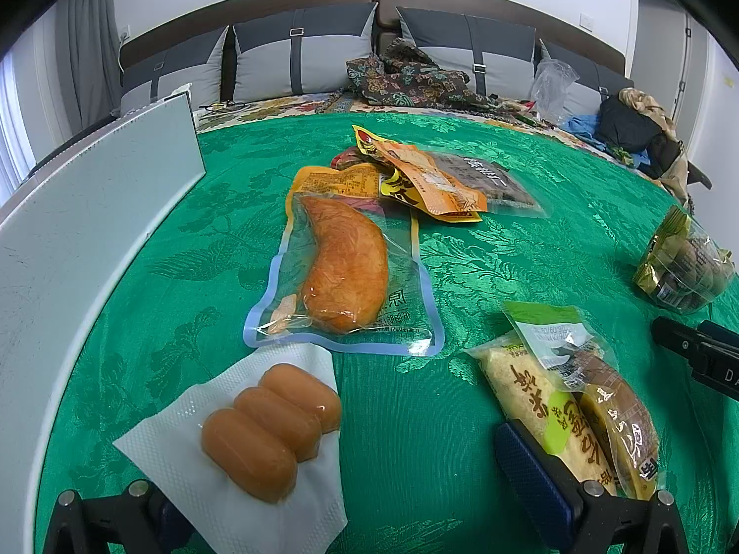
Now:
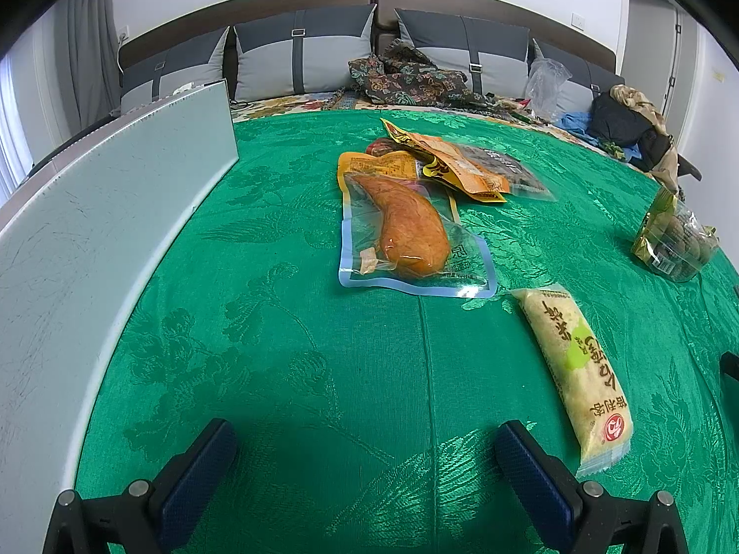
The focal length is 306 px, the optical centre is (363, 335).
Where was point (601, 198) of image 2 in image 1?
[602, 212]
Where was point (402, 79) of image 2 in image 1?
[401, 80]
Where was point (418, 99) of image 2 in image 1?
[417, 100]
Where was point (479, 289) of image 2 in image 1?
[422, 345]
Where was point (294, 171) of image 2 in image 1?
[252, 189]
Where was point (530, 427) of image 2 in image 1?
[453, 525]
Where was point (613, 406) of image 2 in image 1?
hidden
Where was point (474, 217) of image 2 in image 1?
[439, 243]
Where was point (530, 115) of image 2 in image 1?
[535, 117]
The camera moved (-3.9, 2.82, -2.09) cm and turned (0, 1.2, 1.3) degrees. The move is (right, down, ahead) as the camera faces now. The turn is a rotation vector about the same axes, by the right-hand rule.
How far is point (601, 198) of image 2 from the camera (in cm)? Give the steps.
Same point in image 1: (602, 212)
Lens distortion: too large to triangulate
Depth by eye ~ 25.0 cm
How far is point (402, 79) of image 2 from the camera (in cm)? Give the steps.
Same point in image 1: (401, 80)
Lens distortion: too large to triangulate
Depth by eye ~ 68.0 cm
